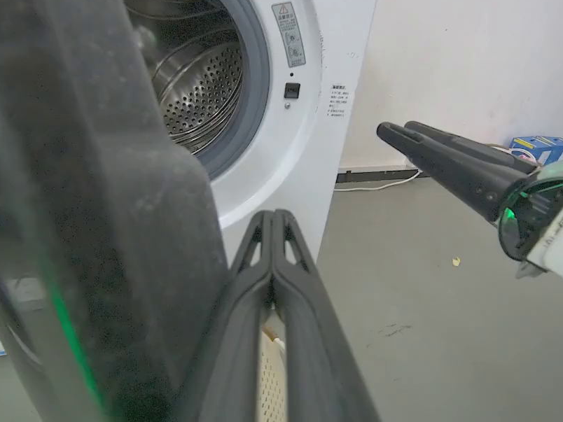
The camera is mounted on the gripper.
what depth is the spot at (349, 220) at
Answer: Approximately 113.3 cm.
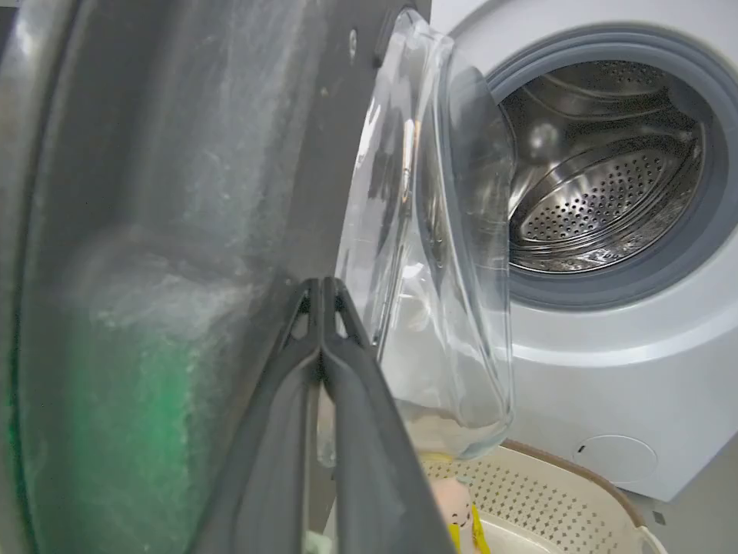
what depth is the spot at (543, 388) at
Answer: Approximately 57.0 cm.
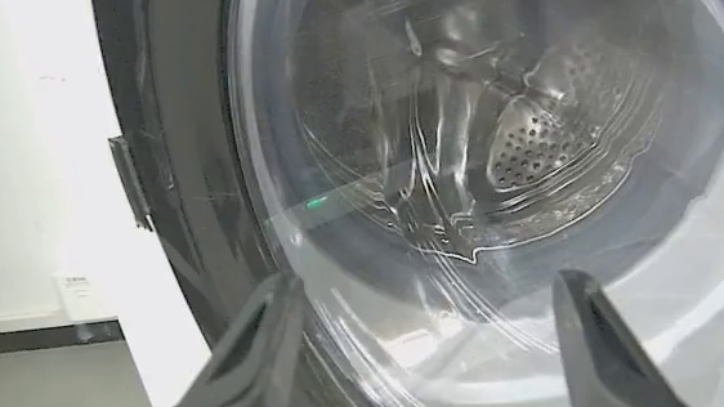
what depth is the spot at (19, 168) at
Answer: Approximately 107.1 cm.
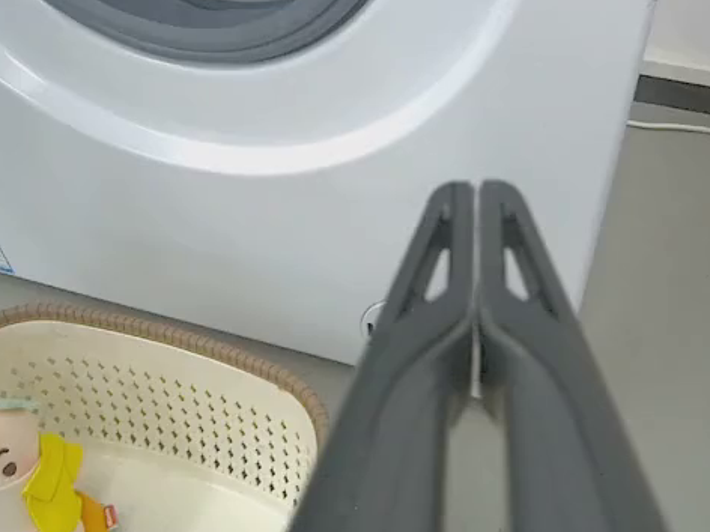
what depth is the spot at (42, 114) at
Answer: Approximately 58.1 cm.
